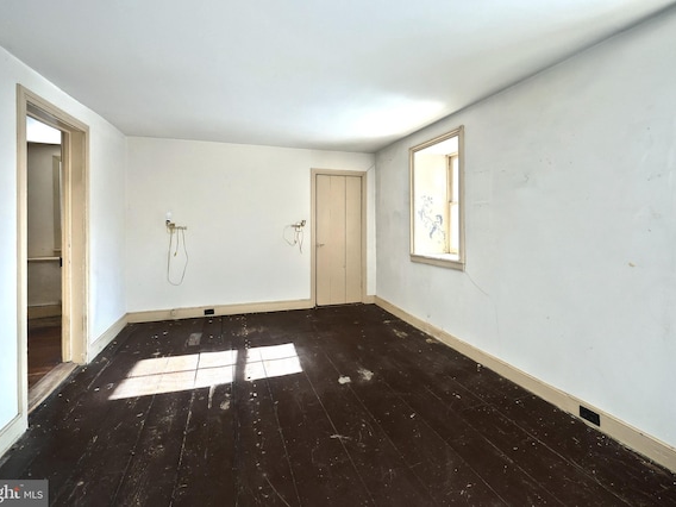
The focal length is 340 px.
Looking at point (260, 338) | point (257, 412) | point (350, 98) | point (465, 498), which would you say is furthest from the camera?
point (260, 338)

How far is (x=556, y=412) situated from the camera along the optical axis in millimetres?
2268

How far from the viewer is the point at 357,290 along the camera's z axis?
541 centimetres

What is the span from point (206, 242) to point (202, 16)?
3.23 m

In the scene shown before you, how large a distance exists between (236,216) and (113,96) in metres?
2.01

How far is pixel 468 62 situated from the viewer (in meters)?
2.29

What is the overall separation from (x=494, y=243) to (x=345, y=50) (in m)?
1.93

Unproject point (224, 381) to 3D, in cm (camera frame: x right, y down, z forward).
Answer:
(-93, 105, 279)

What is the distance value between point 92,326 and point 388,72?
11.4 feet

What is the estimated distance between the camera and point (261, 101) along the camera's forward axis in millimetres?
3035

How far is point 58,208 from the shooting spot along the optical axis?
15.5 ft

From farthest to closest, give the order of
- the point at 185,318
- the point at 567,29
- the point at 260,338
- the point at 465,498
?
the point at 185,318
the point at 260,338
the point at 567,29
the point at 465,498

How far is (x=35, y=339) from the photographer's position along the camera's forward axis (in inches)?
146

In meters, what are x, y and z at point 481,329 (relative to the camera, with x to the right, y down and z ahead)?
(1.32, 0.69, 3.07)

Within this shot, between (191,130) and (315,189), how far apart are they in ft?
6.03

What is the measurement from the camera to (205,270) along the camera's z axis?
15.2 feet

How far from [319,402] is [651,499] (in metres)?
1.82

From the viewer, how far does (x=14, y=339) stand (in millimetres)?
2122

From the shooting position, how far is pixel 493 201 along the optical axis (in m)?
2.92

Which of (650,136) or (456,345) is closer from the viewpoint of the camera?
(650,136)

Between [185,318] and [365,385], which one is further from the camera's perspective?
[185,318]

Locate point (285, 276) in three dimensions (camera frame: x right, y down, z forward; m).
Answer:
(-0.77, 0.34, 4.99)

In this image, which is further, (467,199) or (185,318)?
(185,318)
